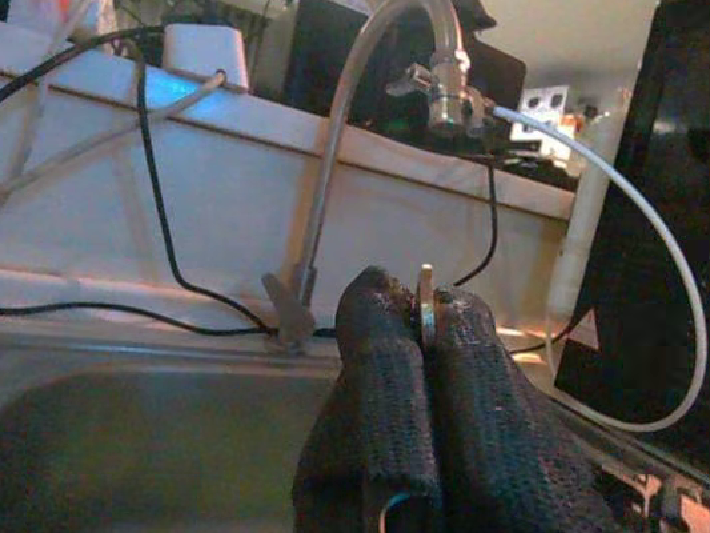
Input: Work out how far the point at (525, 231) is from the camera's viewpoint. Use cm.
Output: 72.4 cm
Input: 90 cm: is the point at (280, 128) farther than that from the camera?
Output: no
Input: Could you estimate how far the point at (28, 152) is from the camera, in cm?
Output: 44.4 cm
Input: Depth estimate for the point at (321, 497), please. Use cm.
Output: 5.9 cm
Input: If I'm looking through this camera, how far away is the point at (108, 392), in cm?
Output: 42.5 cm
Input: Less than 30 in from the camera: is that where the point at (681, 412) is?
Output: yes
